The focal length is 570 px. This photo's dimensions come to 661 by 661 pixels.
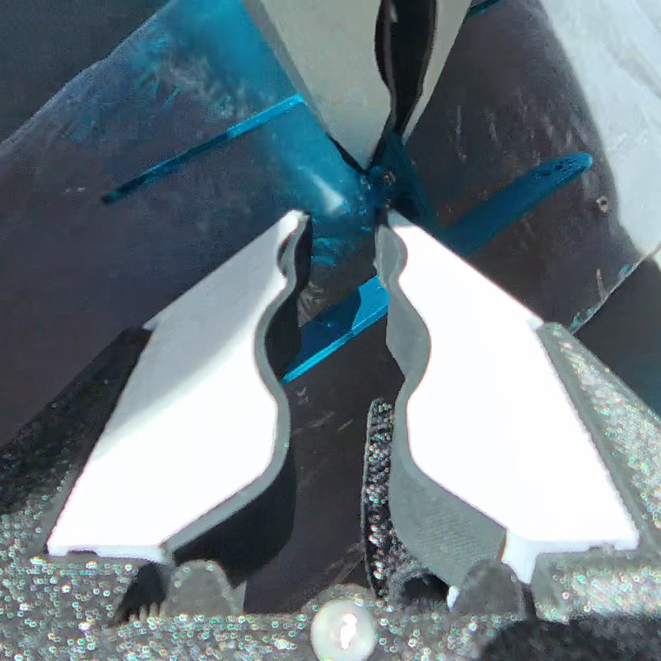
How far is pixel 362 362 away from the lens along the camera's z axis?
0.192 meters

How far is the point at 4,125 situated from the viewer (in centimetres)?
14.5

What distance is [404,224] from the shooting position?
0.121 metres

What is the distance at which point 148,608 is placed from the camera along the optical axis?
0.066 m

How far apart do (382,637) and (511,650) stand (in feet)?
0.038

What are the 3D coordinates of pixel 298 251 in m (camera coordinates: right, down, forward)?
(-0.006, -0.018, 0.121)

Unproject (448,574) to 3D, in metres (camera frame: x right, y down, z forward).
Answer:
(0.016, 0.031, 0.078)

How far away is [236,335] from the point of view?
9.4 cm

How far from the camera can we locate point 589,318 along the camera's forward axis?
0.219 m

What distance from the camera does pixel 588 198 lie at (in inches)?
8.08

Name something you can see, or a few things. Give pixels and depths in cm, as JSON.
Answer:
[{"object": "brackets", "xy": [563, 170], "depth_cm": 16.7}]

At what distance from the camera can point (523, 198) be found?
16.7 cm
